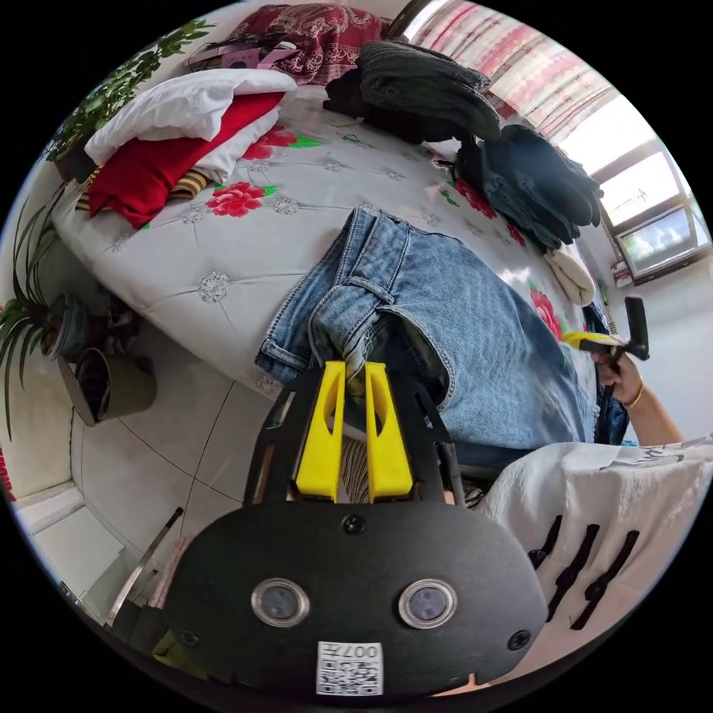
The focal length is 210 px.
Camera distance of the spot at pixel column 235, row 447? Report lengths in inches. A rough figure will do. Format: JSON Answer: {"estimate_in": 34}
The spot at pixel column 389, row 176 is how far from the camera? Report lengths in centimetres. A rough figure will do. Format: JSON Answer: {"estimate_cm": 31}
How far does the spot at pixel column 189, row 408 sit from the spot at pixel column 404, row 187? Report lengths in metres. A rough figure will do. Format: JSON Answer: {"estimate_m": 1.18}
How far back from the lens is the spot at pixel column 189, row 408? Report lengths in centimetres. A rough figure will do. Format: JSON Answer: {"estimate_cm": 81}
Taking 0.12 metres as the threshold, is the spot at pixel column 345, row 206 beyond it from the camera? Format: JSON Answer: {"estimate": true}
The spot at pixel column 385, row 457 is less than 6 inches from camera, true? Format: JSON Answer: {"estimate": true}
